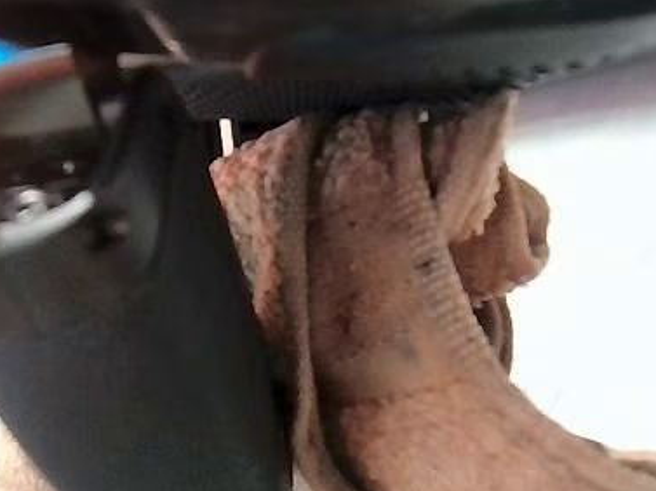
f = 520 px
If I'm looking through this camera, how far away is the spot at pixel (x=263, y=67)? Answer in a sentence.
I'd say 2.4 inches.
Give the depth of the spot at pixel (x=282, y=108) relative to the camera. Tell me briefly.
Maybe 3.0 inches.
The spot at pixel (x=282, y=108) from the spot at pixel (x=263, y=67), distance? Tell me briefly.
Approximately 0.5 inches.
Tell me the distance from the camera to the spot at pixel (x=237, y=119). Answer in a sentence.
I'd say 3.2 inches.
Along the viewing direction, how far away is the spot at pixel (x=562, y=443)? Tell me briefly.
Around 3.3 inches.
